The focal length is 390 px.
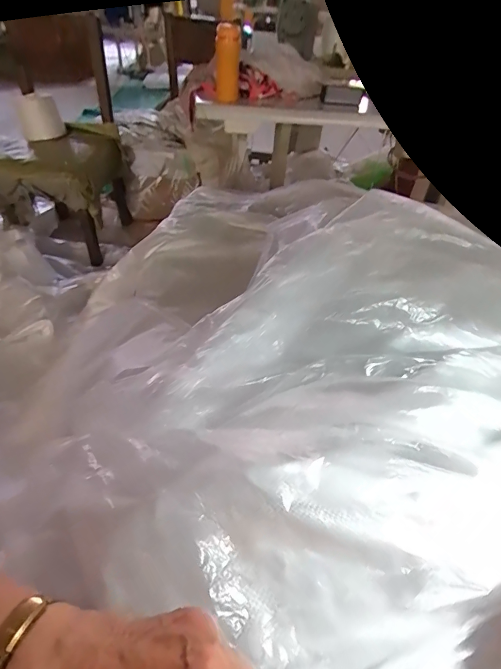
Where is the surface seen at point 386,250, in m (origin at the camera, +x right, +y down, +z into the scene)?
(0.175, -0.108, 0.501)

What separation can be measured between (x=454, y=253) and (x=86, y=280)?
4.522 feet

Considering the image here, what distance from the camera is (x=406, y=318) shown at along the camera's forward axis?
16.78 inches

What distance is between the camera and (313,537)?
25.3 centimetres

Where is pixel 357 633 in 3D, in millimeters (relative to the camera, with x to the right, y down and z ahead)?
(66, 186, 242)

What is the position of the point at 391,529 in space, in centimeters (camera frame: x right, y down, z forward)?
(9.2, 12.7, 25.3)

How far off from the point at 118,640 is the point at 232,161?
176.7cm

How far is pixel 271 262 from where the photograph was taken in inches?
19.40

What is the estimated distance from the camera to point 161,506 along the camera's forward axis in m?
0.272

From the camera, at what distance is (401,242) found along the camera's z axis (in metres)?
0.522

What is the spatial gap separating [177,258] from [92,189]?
620 mm

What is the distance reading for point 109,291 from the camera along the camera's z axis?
1122mm

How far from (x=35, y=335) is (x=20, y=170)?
1.892 ft

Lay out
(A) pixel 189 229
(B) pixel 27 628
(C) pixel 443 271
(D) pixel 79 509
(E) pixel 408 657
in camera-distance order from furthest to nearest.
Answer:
(A) pixel 189 229, (C) pixel 443 271, (D) pixel 79 509, (E) pixel 408 657, (B) pixel 27 628

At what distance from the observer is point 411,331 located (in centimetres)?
42.5

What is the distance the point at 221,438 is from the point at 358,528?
4.59 inches

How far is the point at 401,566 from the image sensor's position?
247mm

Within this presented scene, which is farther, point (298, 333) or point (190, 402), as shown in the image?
point (298, 333)

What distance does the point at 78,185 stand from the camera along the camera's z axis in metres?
1.452

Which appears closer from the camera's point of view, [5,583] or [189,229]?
[5,583]

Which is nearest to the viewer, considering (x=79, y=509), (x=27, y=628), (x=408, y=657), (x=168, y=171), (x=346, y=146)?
(x=27, y=628)

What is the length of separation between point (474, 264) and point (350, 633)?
0.455 metres
